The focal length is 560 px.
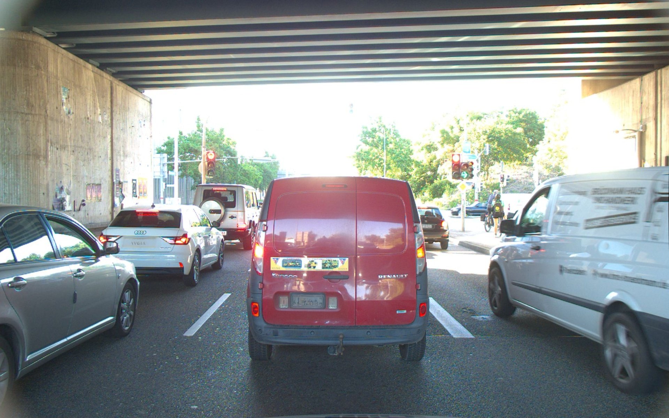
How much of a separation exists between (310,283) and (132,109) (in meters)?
14.9

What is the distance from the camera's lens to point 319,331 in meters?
5.00

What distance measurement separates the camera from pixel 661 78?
14.6m

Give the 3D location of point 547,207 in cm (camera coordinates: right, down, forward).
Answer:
(256, 2, 696)

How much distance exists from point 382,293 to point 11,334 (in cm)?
293

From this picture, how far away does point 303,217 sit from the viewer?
5.07 metres

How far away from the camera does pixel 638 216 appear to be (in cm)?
481

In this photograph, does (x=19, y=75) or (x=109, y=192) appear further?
(x=109, y=192)

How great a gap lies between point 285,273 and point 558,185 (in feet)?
11.6

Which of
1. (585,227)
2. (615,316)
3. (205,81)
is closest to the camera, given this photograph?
(615,316)

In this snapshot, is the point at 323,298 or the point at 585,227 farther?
the point at 585,227

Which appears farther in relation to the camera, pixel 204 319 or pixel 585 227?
pixel 204 319

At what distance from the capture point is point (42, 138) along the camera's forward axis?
12.3 m

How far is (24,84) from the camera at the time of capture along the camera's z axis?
39.5ft

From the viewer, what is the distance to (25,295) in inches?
162

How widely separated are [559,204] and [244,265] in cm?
888

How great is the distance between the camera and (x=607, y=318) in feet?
16.9

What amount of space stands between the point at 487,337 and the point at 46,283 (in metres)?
4.79

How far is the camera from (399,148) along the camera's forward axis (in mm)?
72635

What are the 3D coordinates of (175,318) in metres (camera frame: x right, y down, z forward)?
(-2.18, 1.43, 7.48)

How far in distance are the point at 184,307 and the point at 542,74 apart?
1440 cm

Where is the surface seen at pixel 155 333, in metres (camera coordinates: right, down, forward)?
(-2.16, 1.43, 6.57)

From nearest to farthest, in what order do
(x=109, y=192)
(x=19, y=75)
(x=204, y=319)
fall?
(x=204, y=319), (x=19, y=75), (x=109, y=192)
